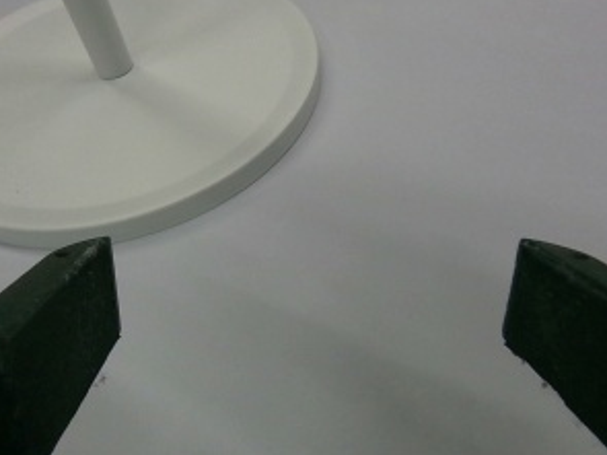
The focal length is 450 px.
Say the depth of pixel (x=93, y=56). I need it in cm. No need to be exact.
20 cm

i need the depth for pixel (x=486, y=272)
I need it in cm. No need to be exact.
15 cm

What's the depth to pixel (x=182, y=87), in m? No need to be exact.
0.20 m

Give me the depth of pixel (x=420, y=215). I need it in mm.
167 mm

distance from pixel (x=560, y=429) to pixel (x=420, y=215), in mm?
77 mm

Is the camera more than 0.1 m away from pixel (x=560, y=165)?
yes

